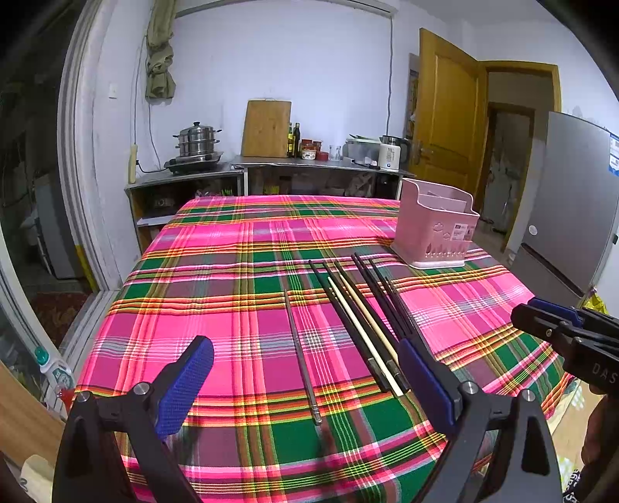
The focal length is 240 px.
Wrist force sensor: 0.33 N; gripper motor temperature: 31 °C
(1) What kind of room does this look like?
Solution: A home kitchen or dining area
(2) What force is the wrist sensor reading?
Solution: 0.33 N
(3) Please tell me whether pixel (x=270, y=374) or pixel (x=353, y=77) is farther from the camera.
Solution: Pixel (x=353, y=77)
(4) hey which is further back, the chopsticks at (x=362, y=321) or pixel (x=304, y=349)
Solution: The chopsticks at (x=362, y=321)
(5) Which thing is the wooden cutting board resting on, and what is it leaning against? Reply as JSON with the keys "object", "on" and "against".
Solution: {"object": "wooden cutting board", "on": "counter", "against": "wall"}
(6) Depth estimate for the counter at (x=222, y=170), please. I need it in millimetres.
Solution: Approx. 1184 mm
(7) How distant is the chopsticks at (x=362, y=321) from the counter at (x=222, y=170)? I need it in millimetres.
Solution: Approx. 1226 mm
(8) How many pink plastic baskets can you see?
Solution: There is one pink plastic basket.
